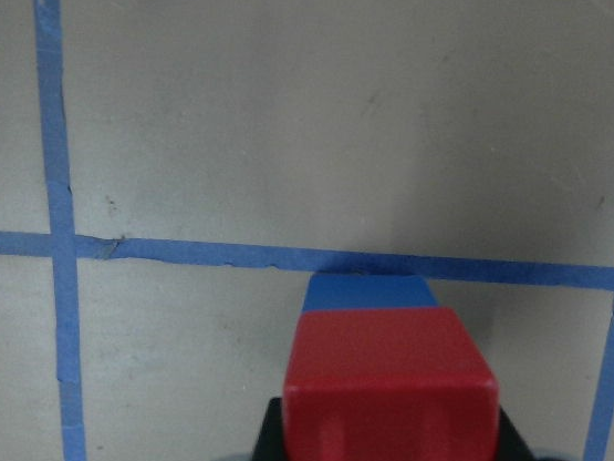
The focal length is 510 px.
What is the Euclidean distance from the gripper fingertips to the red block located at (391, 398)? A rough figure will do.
4 cm

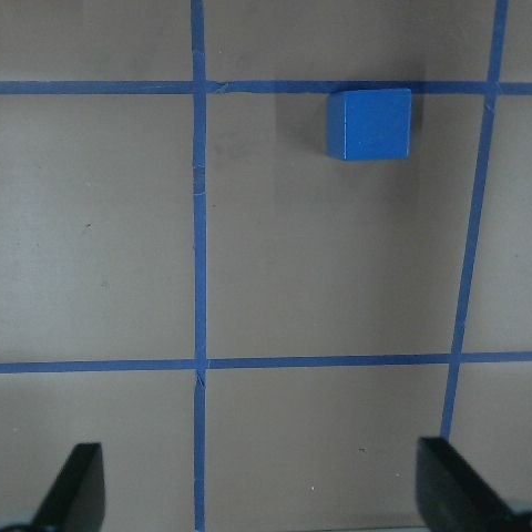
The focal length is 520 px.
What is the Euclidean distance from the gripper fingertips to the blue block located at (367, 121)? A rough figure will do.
28 cm

